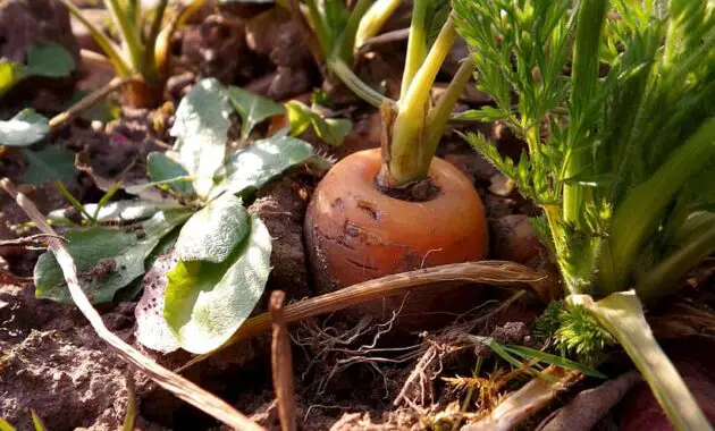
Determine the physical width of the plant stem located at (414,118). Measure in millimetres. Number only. 6
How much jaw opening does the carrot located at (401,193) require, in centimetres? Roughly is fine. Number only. 4
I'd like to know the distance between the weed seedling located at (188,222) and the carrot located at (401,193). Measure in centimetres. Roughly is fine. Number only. 5
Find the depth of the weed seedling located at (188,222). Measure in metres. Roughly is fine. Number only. 0.26
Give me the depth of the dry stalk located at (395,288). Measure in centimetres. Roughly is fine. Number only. 24
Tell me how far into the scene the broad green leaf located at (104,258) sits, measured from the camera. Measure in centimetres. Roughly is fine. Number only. 27
